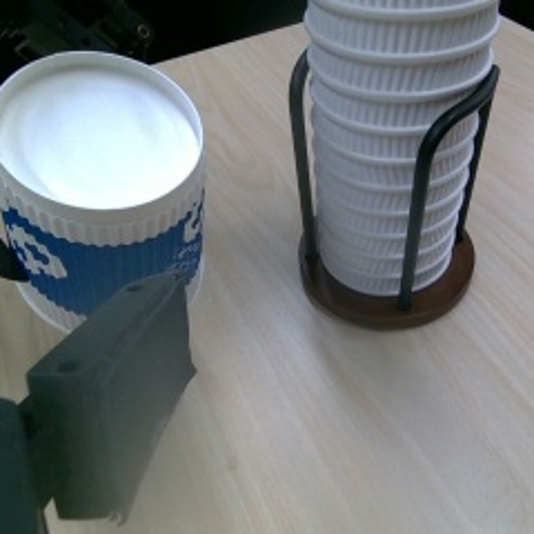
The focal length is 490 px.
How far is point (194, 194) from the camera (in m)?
0.155
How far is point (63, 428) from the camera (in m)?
0.064
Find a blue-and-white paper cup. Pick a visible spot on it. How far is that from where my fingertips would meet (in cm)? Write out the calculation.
Where the fingertips would meet: pixel (371, 294), depth ≈ 11.2 cm
Blue-and-white paper cup: pixel (96, 127), depth ≈ 14.5 cm
Ahead = object depth - fingertip depth = 14.5 - 11.2 = 3.3 cm
Right of the fingertips ≈ -8.0 cm
Down from the fingertips ≈ -4.8 cm
Total distance = sqrt(ahead^2 + right^2 + down^2) = sqrt(3.3^2 + (-8.0)^2 + (-4.8)^2) = 9.9 cm
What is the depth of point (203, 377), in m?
0.258
